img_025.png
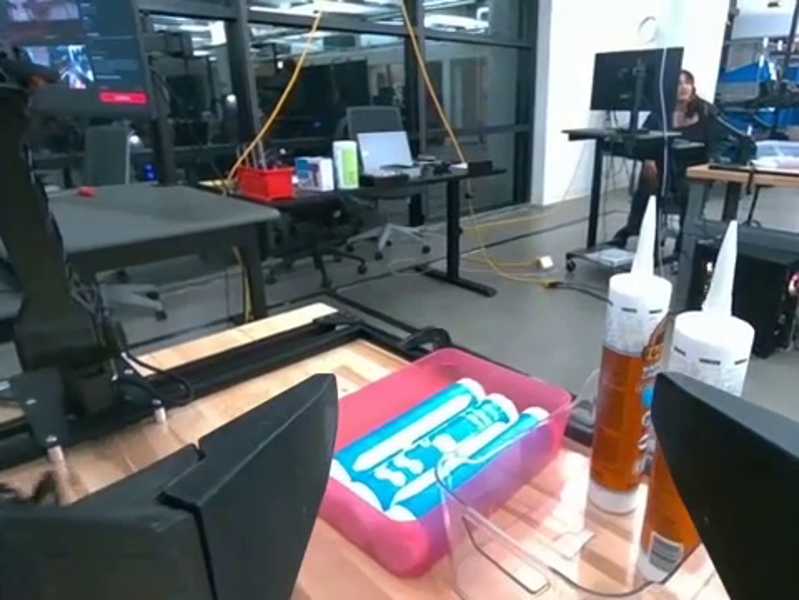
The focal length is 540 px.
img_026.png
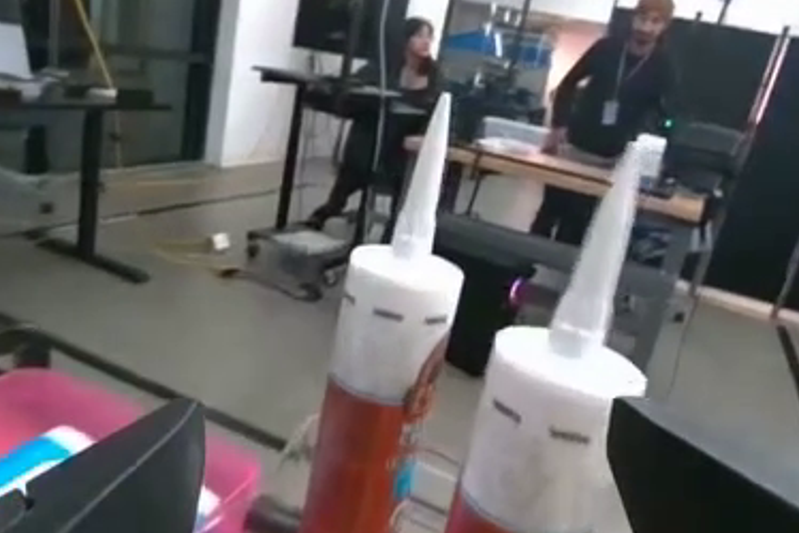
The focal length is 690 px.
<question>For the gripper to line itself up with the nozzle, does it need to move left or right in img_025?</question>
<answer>Right.</answer>
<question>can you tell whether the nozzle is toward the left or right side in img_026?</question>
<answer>Right.</answer>
